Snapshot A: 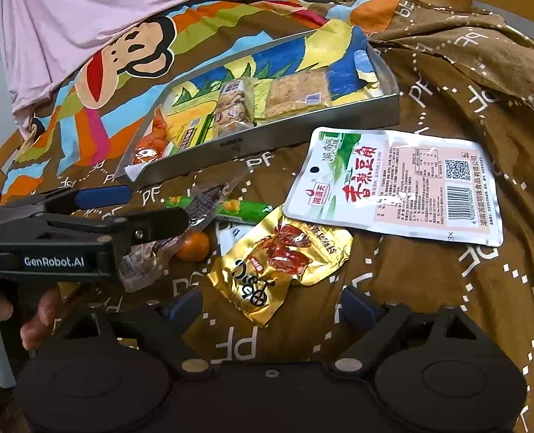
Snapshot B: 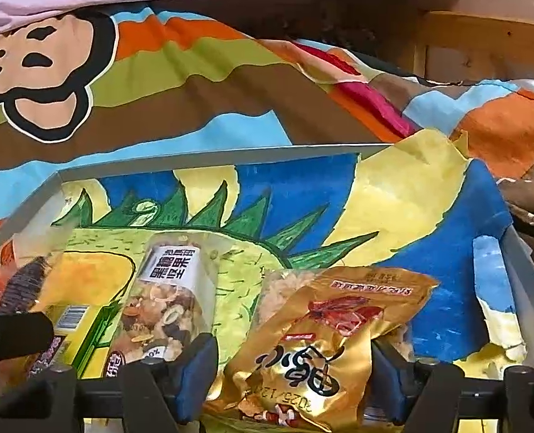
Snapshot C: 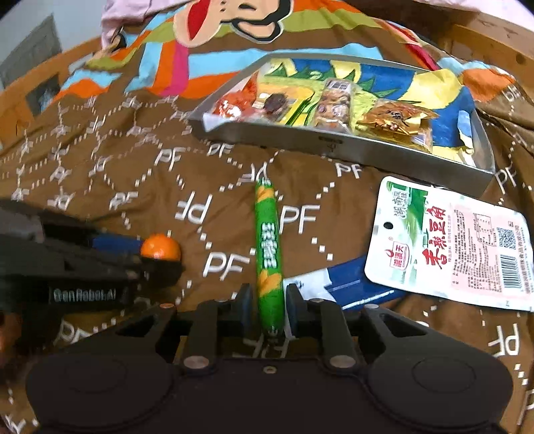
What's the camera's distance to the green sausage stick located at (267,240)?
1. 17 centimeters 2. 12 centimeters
1.
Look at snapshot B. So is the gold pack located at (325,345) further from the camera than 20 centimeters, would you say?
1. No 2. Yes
1.
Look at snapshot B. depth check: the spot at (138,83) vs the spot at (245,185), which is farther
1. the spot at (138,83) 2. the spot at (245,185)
1.
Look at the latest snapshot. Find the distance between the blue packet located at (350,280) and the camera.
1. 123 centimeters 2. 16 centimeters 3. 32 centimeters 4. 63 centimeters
2.
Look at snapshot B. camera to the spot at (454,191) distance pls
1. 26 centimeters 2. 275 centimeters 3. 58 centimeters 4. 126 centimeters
1.
